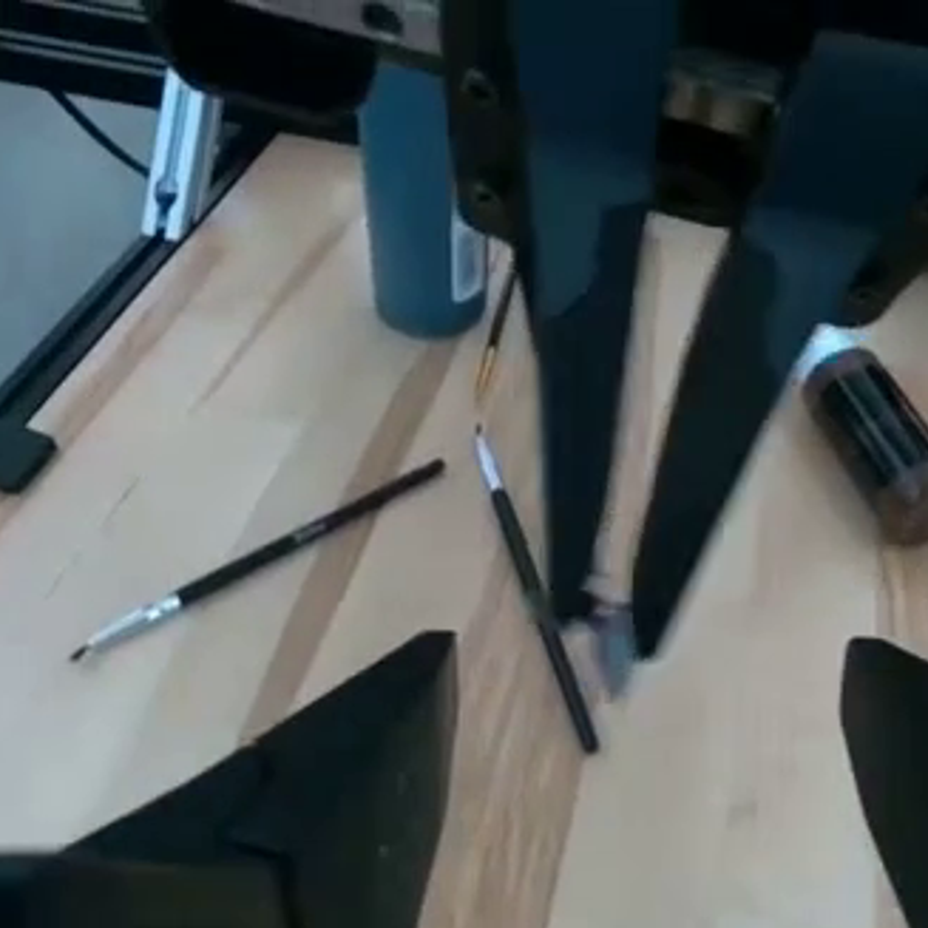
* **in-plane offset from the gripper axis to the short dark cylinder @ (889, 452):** right: 105 millimeters and down: 40 millimeters
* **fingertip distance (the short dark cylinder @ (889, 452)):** 249 millimeters
